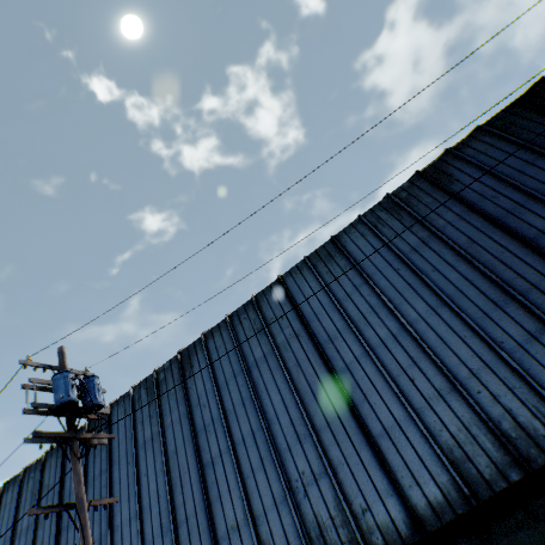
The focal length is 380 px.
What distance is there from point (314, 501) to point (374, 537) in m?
1.77

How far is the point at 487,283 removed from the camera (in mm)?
12179

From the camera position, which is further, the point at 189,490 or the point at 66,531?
the point at 66,531

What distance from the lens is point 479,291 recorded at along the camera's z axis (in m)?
12.2

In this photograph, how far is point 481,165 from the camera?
14229mm

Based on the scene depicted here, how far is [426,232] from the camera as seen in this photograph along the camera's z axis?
14152 mm

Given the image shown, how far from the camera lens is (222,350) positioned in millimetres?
16321

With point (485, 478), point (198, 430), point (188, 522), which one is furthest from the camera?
point (198, 430)

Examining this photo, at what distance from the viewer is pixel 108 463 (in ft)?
53.5

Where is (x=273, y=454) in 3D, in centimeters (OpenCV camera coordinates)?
(-4, 574, 1283)

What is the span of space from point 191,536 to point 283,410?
15.9ft

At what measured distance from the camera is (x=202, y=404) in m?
15.4

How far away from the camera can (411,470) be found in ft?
35.5

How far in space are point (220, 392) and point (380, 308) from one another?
6888mm

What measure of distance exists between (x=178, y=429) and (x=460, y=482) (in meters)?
9.85

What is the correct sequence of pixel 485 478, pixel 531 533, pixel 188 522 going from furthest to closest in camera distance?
pixel 188 522 > pixel 485 478 > pixel 531 533

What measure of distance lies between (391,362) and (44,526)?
15.9 m

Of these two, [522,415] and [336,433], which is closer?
[522,415]

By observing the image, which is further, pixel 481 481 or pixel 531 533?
pixel 481 481

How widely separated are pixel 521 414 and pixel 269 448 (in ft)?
23.7

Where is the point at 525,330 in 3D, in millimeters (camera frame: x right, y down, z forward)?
(6790, 1506, 11066)

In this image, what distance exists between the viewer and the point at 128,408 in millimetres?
17500

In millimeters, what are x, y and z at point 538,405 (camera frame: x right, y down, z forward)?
(6410, 3173, 10142)
